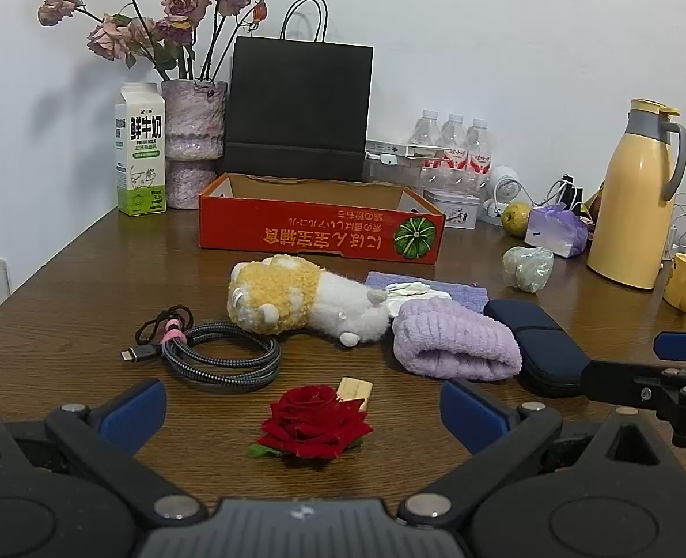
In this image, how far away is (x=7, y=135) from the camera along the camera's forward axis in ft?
2.274

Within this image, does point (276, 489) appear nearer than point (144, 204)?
Yes

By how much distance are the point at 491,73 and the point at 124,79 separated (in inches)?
31.03

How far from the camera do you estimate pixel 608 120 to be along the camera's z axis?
942mm

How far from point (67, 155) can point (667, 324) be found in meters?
1.119

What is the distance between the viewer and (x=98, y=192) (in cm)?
79.1

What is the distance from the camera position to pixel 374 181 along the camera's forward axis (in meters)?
0.792

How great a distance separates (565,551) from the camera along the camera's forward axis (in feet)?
0.151

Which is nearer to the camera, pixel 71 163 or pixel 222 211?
pixel 222 211

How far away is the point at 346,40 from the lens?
2.558ft

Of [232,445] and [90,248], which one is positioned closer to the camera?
[232,445]

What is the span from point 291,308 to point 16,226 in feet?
2.779

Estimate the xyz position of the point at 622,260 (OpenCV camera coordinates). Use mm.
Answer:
(462, -29, 598)

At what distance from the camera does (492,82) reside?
86.0 centimetres

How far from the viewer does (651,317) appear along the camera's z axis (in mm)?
489

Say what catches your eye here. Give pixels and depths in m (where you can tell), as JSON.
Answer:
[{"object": "coiled grey braided cable", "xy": [225, 355]}, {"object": "small pale wooden block", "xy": [355, 388]}, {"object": "yellow-and-white plush toy", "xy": [300, 304], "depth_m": 0.327}, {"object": "black paper bag", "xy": [300, 108], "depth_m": 0.713}, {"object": "brown wooden table", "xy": [46, 295], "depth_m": 0.364}]

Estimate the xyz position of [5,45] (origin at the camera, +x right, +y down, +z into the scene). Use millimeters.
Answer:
(-724, -517, 617)
